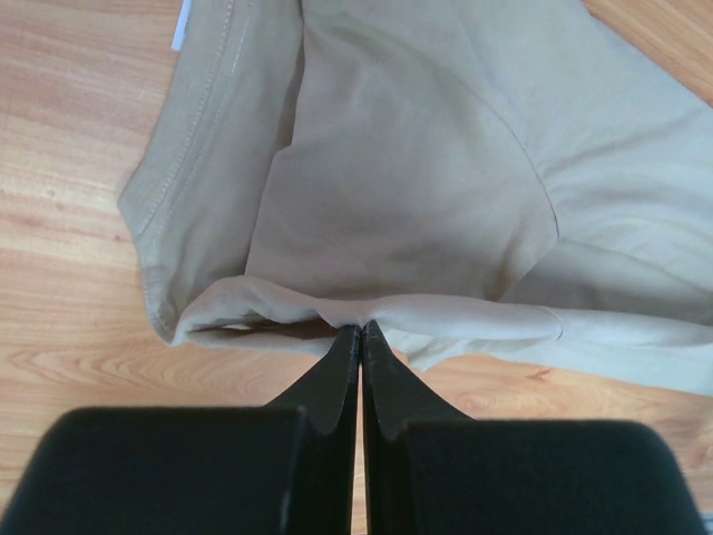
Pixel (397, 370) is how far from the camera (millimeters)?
Maybe 98 millimeters.
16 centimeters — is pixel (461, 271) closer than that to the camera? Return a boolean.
false
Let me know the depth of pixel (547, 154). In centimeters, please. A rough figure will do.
It's 27 centimeters away.
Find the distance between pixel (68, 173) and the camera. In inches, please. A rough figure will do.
Depth: 8 inches.
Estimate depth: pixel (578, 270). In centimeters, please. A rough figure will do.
It's roughly 33 centimeters from the lens.
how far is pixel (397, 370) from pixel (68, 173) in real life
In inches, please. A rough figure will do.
About 8 inches, straight-line.
